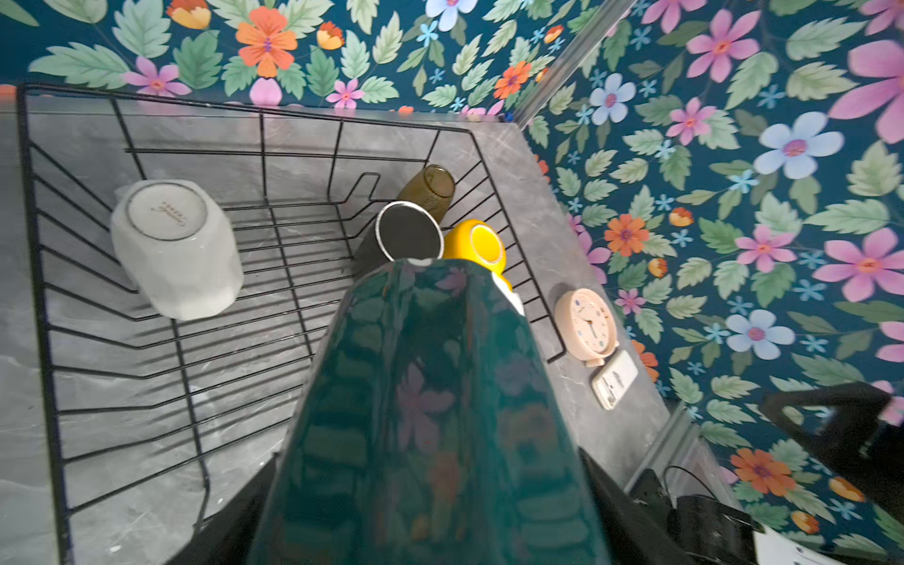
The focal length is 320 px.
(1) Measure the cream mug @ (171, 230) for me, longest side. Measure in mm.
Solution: 120 mm
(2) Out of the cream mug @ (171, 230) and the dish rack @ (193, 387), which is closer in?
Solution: the cream mug
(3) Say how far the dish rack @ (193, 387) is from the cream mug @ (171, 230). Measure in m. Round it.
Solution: 0.16 m
